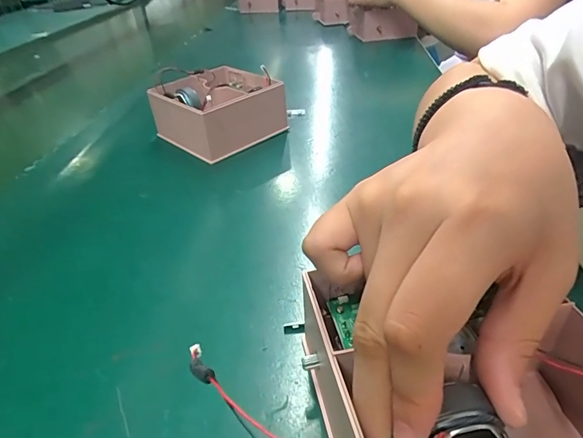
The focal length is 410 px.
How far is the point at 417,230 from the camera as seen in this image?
125 mm

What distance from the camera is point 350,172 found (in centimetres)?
81.0

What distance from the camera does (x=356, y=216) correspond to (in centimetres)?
15.4

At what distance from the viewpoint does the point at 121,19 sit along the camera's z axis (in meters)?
1.05

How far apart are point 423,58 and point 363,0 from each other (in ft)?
0.49

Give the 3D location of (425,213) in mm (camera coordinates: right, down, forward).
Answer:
(41, -2, 124)

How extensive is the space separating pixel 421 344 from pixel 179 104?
0.33 meters

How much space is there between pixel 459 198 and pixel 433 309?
0.04m

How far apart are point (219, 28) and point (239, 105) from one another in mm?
650

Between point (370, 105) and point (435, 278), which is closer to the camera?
point (435, 278)

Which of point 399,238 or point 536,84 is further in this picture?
point 536,84

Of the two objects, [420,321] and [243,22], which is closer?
[420,321]

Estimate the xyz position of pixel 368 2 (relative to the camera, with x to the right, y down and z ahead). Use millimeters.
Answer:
(128, -360, 678)

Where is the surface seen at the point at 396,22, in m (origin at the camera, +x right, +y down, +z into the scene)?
(0.185, -0.344, 0.713)

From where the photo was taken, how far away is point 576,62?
23.4 centimetres

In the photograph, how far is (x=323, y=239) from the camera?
0.15 m

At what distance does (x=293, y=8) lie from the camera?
990mm

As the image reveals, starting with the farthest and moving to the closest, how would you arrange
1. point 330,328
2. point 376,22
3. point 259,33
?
point 259,33 > point 376,22 > point 330,328

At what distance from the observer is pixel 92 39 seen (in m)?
1.11

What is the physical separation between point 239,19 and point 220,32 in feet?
0.33

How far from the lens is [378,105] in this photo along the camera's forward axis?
29.98 inches

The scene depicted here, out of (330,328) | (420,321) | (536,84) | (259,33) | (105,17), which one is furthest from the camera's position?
(105,17)
